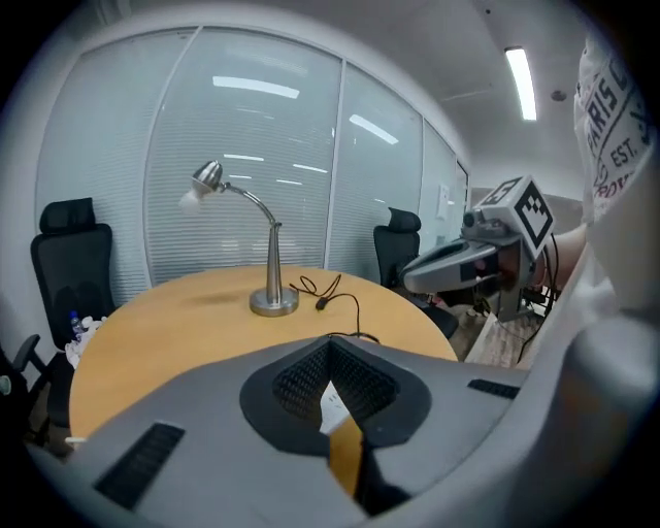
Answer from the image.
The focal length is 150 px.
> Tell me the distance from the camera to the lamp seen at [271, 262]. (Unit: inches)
16.2 inches
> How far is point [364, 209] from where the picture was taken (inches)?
44.9 inches
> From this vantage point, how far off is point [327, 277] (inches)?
30.4 inches
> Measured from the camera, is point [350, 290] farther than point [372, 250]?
no
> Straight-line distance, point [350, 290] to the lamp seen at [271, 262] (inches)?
13.7 inches
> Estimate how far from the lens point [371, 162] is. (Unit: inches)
41.8 inches
